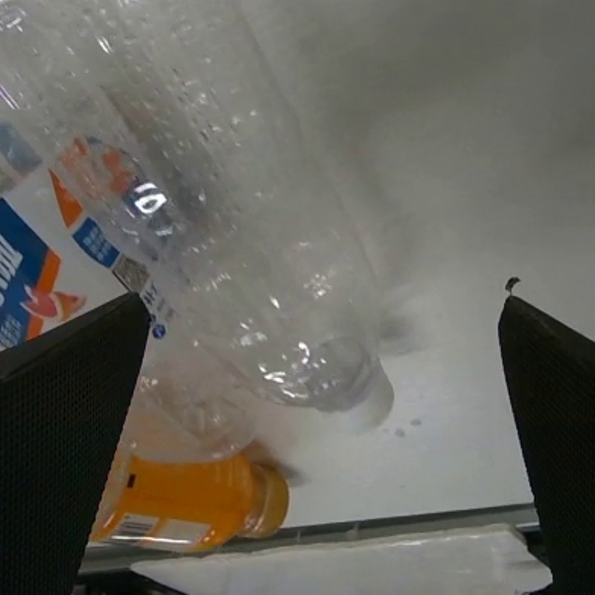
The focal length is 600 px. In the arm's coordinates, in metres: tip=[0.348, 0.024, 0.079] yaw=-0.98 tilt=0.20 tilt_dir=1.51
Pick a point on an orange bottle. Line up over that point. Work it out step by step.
Orange bottle: pixel (179, 507)
Going straight down, the gripper lands at: (360, 153)
Error right in the picture ≈ -0.083 m
Error up in the picture ≈ -0.198 m
Picture right, in the arm's axes = (cos(yaw), sin(yaw)) = (cos(-0.98), sin(-0.98)) = (0.557, -0.830)
Picture up, in the arm's axes = (-sin(yaw), cos(yaw)) = (0.830, 0.557)
Move = error right × picture right + error up × picture up = -0.083 × (0.557, -0.830) + (-0.198) × (0.830, 0.557) = (-0.211, -0.041) m
Target = tip + move = (0.348, 0.024) + (-0.211, -0.041) = (0.137, -0.017) m
Distance to move = √((-0.211)² + (-0.041)²) = 0.215 m
Lined up to begin with (within 0.02 m)? 0.215 ≥ 0.02, so no
